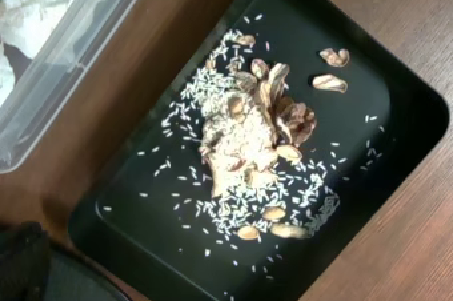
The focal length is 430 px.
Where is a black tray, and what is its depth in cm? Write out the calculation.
Location: (127, 231)
Edges: (153, 299), (366, 33)
Span in pixels = sqrt((366 - 153)^2 + (299 - 33)^2) = 341 px
Actual span ≈ 27.8 cm
Distance = focal length * actual span / span in pixels = 430 * 27.8 / 341 = 35.1 cm
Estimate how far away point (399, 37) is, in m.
0.358
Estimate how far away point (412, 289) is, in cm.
39.2
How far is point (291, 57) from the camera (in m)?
0.355
